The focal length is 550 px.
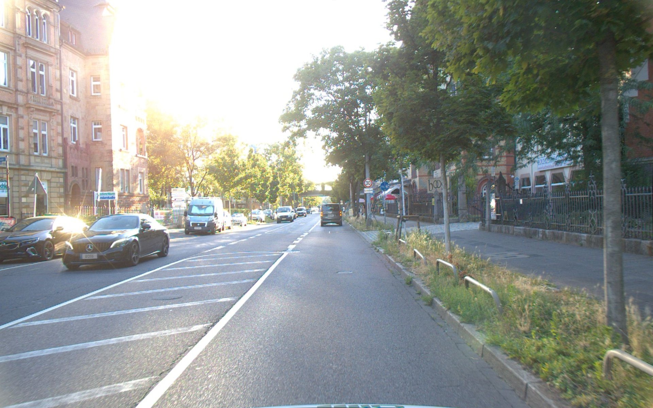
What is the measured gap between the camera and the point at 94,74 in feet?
146

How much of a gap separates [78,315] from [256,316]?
268 cm

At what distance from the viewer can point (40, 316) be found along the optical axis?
26.5 ft

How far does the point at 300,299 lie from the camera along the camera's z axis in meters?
9.15

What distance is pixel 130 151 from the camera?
158ft

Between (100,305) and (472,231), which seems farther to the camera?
(472,231)

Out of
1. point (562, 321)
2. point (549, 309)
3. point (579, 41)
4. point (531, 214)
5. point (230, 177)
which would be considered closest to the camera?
point (579, 41)

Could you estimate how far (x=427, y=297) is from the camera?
888 centimetres

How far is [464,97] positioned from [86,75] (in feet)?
138

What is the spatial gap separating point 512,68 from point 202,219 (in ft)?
114

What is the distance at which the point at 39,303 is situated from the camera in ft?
30.6

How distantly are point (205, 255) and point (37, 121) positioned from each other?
25.9 meters

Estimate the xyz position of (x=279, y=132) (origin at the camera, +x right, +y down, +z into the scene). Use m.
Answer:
(-3.82, -4.77, 40.38)

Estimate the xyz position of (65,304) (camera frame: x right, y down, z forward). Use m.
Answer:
(-4.45, 1.65, 9.19)

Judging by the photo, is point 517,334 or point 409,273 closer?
point 517,334

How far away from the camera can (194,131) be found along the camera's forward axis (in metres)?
65.7

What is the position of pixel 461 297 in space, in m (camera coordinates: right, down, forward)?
(1.75, 1.25, 7.40)

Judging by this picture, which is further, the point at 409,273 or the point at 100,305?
the point at 409,273

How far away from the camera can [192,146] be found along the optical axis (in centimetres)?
6387

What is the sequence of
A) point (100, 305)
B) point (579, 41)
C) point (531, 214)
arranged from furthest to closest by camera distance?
1. point (531, 214)
2. point (100, 305)
3. point (579, 41)

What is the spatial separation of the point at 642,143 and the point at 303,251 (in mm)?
13022

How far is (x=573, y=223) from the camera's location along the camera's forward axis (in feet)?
58.6

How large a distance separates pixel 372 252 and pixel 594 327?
12486mm
